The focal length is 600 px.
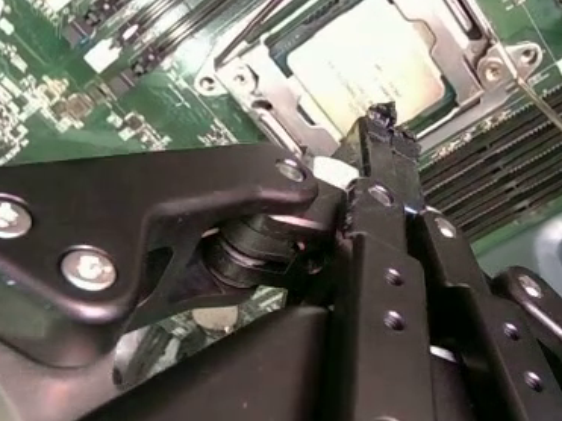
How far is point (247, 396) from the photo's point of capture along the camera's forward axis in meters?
0.07

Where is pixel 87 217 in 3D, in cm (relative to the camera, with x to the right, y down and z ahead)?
(-2.5, 0.1, 8.0)

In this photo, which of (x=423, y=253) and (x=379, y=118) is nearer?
(x=423, y=253)

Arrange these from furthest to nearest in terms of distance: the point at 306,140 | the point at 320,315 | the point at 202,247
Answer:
the point at 306,140
the point at 202,247
the point at 320,315

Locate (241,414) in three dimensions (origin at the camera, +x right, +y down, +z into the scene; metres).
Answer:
(-0.004, 0.023, 0.068)

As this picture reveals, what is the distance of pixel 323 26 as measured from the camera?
0.19 m

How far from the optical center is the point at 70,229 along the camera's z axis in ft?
0.25

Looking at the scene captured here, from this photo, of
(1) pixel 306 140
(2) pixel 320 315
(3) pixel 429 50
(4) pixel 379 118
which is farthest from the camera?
(1) pixel 306 140

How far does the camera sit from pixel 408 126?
20.8 cm

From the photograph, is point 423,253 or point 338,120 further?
point 338,120

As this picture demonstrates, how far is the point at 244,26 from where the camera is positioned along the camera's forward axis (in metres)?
0.19

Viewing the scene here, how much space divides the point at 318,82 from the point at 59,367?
0.474ft

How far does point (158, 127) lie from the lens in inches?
8.75

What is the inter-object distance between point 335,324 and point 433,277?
3.2 cm

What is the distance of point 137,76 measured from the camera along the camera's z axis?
198mm

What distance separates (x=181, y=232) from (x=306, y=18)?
0.12 meters

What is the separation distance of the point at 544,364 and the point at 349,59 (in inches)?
5.02

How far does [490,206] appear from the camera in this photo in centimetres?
22.2

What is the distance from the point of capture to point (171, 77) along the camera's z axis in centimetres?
21.1

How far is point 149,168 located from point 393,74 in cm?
11.9

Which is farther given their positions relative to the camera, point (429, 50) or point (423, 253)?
point (429, 50)

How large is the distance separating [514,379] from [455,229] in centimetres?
5.0

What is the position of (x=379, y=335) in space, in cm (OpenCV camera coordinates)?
(1.3, 1.6, 7.9)
